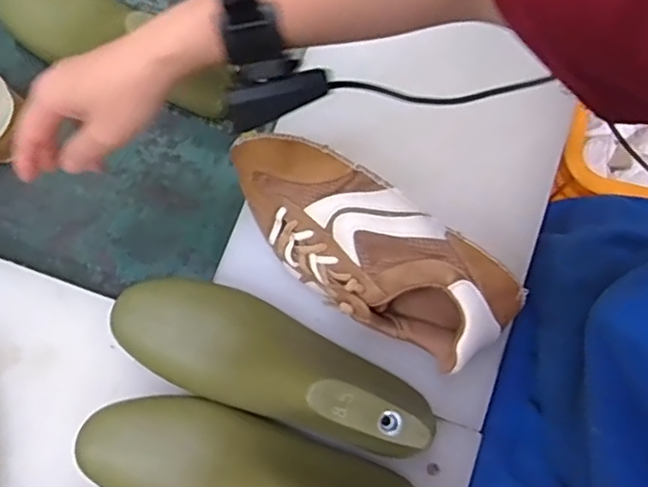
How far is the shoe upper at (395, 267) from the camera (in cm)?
47.7
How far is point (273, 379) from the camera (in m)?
0.42
